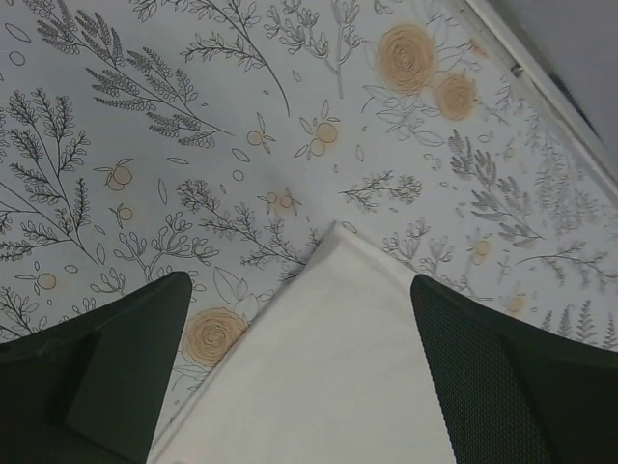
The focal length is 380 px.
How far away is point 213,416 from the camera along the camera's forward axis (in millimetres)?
240

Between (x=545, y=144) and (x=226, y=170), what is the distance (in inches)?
8.55

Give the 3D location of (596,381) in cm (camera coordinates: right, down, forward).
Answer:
(4.4, 2.2, 5.5)

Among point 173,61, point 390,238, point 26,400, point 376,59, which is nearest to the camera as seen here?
point 26,400

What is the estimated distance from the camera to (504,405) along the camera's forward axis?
0.080 meters

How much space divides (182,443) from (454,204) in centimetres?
23.4

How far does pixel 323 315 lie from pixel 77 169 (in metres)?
0.164

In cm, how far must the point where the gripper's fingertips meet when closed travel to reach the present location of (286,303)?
9.1

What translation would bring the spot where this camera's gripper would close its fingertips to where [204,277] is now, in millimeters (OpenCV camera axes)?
(-55, 7, 71)

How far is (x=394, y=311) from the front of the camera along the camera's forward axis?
0.257 m

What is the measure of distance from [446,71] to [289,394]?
22.9 cm

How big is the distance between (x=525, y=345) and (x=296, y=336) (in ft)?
0.585

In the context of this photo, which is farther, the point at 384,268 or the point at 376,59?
the point at 384,268

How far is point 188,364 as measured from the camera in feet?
0.752

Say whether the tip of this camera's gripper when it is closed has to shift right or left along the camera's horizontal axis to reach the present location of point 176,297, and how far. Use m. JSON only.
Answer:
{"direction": "left", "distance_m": 0.043}

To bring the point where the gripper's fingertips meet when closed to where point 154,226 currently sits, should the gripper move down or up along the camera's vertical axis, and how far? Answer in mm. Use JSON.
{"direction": "up", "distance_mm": 23}

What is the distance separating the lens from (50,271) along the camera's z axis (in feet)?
0.656

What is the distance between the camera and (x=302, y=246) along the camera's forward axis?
232mm

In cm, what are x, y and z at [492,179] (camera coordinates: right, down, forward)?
(12.9, -3.8, 25.4)

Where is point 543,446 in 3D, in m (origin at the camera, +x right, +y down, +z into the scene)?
(0.044, 0.039, 0.069)

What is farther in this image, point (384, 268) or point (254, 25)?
point (384, 268)

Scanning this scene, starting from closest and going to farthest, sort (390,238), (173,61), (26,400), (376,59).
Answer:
(26,400) → (173,61) → (376,59) → (390,238)

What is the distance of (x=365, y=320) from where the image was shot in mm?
253

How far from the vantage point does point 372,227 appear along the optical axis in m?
0.240

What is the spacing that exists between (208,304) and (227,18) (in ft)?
0.515

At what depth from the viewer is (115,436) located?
9.2 cm
